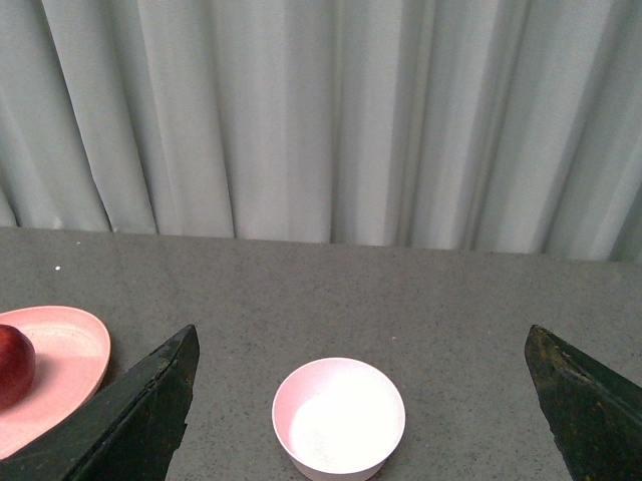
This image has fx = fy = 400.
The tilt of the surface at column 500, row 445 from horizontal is 0 deg.
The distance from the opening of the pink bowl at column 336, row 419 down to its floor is 4.3 centimeters.
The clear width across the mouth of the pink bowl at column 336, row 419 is 11.4 centimeters.
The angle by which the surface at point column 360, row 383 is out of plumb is 22 deg.
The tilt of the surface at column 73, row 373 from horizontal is 1 deg.
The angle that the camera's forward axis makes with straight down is 60 deg.
